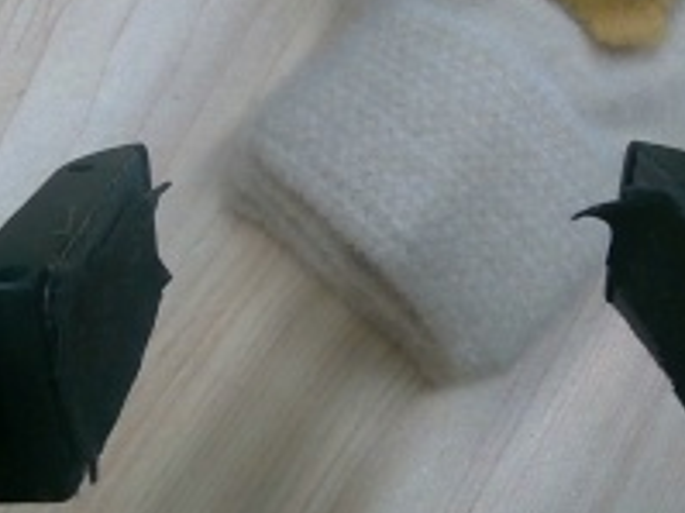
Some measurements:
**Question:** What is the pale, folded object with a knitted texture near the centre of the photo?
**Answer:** A folded knitted fabric item

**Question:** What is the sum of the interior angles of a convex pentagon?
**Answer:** The interior angles of a convex pentagon sum to 540 degrees.

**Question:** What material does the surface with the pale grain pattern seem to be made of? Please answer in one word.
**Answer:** Wood

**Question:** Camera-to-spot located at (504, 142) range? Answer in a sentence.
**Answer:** Relative to the camera, the spot located at (504, 142) sits at a depth of 0.16 m.

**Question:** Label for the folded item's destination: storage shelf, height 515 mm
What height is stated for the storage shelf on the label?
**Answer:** The stated height of the storage shelf is 515 mm.

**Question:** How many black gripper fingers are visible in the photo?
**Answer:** There are two black gripper fingers visible.

